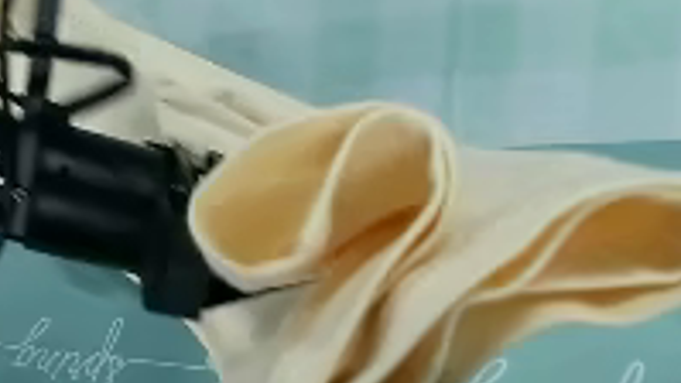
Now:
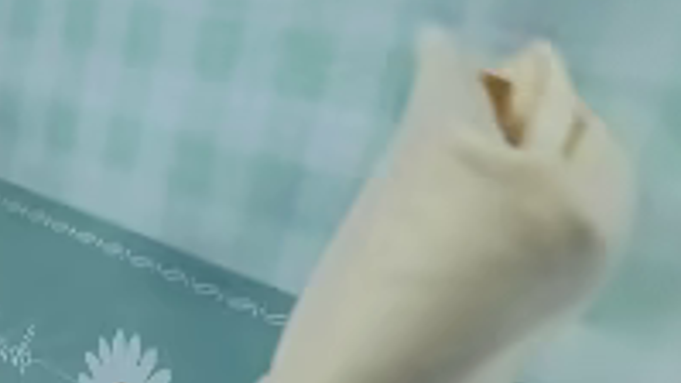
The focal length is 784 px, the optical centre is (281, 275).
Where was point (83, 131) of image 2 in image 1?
out of view
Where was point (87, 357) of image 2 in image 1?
out of view
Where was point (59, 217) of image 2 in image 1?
out of view
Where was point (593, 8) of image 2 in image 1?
out of view
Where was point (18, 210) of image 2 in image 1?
out of view
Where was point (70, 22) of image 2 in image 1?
out of view
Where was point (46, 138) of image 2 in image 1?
out of view
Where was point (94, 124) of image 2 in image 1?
out of view
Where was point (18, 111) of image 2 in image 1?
out of view
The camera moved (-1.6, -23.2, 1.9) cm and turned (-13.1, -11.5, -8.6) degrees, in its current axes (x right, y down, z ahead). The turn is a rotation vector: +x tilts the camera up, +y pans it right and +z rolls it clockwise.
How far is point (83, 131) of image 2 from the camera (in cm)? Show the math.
Match in image 1: out of view, so can't triangulate
Estimated depth ≈ 63.9 cm
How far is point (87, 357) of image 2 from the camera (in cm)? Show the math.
Match in image 1: out of view, so can't triangulate
Estimated depth ≈ 64.7 cm
